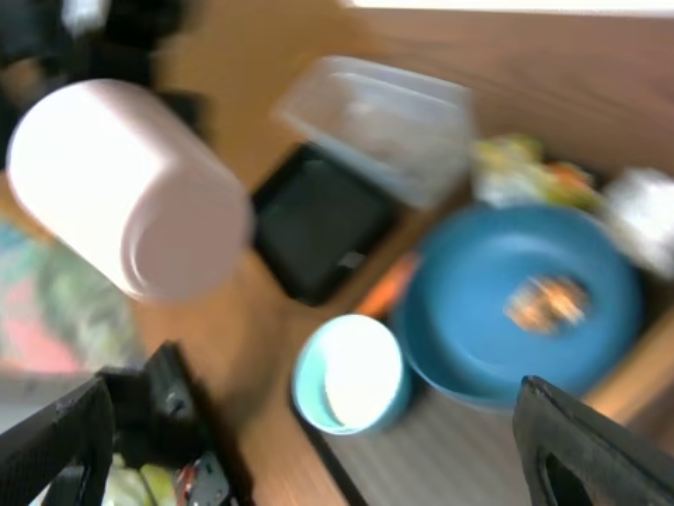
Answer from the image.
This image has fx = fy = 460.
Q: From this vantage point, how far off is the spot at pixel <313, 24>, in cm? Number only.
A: 100.4
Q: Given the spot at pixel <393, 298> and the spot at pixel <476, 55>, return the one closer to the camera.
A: spot at pixel <393, 298>
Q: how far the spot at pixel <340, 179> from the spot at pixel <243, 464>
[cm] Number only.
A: 41.8
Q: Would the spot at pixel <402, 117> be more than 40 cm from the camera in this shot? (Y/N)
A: Y
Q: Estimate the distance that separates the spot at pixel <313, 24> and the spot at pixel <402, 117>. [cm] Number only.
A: 45.4
